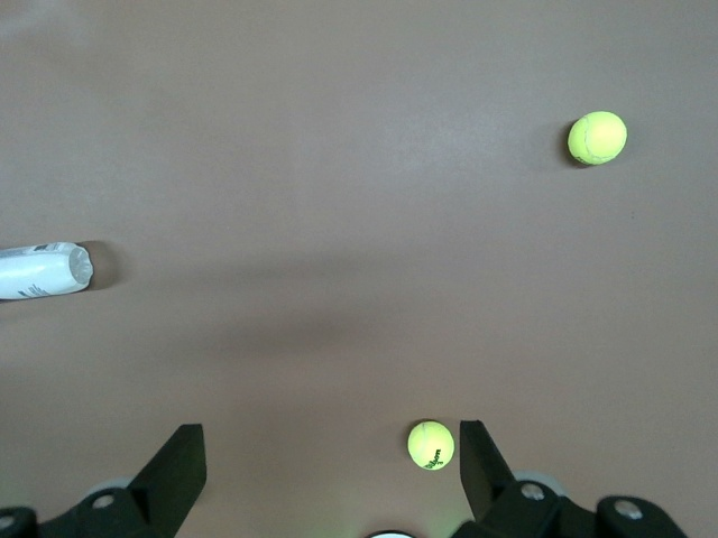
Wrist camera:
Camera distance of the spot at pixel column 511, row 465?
Approx. 69.3 centimeters.
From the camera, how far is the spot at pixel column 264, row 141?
Approx. 61.6 centimeters.
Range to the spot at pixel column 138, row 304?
Approx. 67.1 centimeters.
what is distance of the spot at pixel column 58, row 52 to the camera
Approx. 60.5 centimeters.
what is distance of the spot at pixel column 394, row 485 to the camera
Approx. 70.9 centimeters.
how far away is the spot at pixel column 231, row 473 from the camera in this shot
Approx. 71.8 centimeters.
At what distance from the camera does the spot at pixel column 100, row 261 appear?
Approx. 66.2 centimeters.
